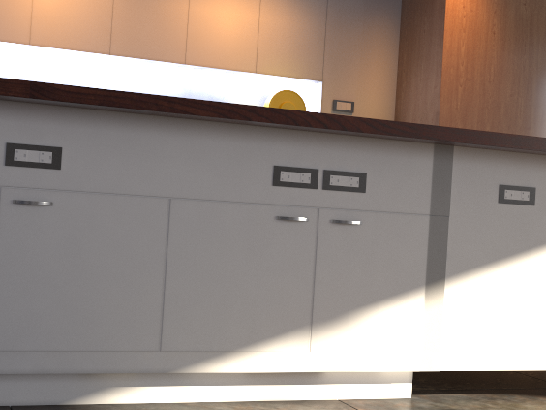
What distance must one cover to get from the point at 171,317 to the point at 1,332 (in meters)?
0.52

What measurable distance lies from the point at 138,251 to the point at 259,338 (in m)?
0.50

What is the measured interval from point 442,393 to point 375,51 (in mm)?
3254

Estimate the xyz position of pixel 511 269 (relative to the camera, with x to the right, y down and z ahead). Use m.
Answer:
(0.88, 0.24, 3.19)

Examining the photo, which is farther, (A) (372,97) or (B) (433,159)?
(A) (372,97)

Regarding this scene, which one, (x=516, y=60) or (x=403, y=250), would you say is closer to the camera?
(x=403, y=250)

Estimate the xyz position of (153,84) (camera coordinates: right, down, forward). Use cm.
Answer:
(-79, -79, 561)

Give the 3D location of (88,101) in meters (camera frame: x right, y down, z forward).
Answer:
(-0.54, -0.30, 2.47)

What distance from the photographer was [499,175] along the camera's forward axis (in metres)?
3.16

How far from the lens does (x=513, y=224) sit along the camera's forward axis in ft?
10.5

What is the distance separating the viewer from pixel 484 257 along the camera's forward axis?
10.3 ft

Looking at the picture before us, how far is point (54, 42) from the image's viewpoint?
5.13 meters

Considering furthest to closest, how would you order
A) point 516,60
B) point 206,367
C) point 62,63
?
1. point 516,60
2. point 62,63
3. point 206,367

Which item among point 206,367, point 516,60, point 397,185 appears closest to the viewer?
point 206,367

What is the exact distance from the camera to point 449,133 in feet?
9.63

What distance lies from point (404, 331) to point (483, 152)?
0.71 m

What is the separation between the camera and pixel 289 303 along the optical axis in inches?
112

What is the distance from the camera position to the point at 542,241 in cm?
324

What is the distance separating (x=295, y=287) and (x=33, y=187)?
0.91m

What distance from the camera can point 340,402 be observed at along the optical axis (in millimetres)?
2942

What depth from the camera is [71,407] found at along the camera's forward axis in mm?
2602

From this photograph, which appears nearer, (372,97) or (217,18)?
(217,18)

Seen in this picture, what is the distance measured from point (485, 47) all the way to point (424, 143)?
2.87 meters
